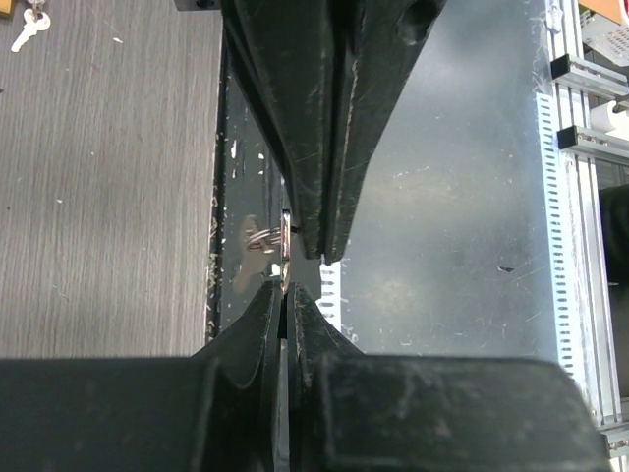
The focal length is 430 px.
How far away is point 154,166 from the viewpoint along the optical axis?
0.377 meters

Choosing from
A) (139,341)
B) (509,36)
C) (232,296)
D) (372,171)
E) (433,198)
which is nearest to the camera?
(139,341)

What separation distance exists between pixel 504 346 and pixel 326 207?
503mm

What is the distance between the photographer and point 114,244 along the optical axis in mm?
352

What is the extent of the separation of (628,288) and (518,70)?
17.35 inches

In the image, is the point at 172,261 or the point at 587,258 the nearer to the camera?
the point at 172,261

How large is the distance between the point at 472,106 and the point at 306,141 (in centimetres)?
54.2

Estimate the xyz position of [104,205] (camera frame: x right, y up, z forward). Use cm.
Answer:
(-18.0, 2.7, 35.3)

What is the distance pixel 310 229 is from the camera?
129mm

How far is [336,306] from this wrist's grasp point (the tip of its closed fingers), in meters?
0.300

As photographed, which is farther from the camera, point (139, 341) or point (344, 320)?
point (344, 320)

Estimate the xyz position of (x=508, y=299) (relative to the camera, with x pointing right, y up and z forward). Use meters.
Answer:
(0.250, -0.082, 0.562)

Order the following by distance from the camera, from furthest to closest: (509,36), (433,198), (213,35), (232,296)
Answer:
(509,36)
(433,198)
(213,35)
(232,296)

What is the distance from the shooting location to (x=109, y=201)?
0.355 metres

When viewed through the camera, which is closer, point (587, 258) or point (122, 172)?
point (122, 172)

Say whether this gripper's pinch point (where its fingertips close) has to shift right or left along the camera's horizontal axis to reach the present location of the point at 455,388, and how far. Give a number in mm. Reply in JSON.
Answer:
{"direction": "right", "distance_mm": 23}

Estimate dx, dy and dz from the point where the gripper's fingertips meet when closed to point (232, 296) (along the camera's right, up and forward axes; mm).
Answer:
(-65, -38, 245)

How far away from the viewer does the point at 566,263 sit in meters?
0.627

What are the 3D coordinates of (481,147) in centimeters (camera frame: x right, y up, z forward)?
(22.1, 11.7, 57.9)

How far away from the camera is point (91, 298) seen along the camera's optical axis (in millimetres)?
339

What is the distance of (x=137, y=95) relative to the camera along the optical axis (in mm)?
379

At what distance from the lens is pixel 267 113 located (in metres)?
0.104

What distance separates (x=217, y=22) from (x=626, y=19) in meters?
0.878

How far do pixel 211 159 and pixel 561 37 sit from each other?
631 mm

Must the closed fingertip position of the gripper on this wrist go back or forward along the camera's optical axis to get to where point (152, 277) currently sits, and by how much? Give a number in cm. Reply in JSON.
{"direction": "forward", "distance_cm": 21.4}

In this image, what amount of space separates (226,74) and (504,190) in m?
0.396

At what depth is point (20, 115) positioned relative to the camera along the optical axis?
33.2 centimetres
